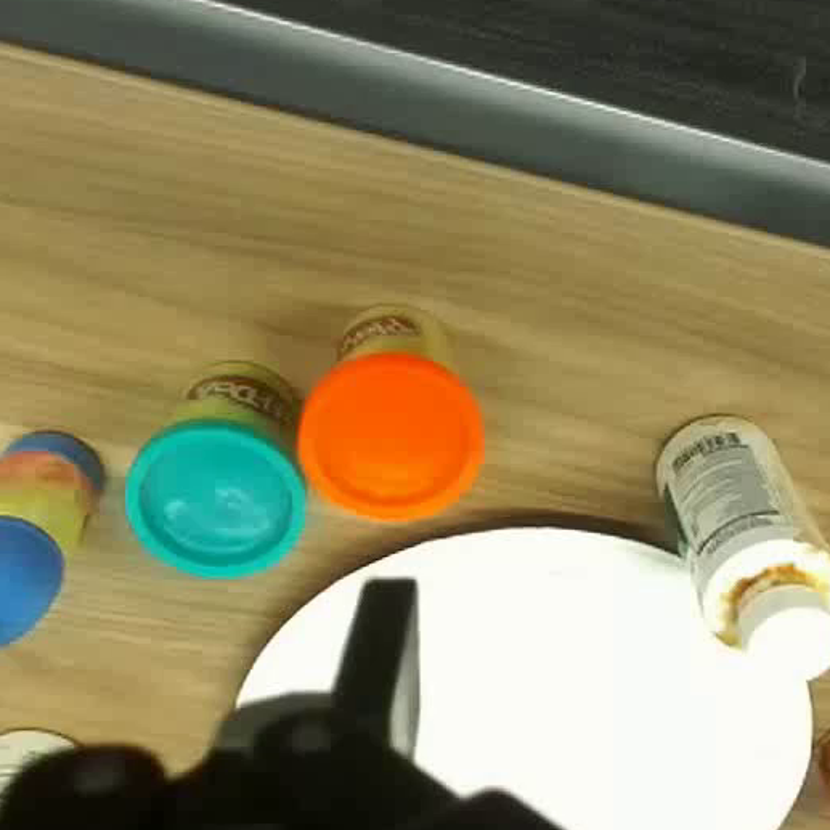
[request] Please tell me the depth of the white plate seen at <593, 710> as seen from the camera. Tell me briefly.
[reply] Roughly 0.456 meters from the viewpoint.
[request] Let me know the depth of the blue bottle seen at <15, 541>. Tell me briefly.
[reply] About 0.329 meters from the camera.
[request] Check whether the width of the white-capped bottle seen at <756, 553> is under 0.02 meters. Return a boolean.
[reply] false
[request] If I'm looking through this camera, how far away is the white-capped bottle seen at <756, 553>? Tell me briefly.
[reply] 0.333 meters, roughly.
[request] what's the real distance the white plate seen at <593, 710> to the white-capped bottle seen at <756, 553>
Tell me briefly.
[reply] Best guess: 0.147 meters.
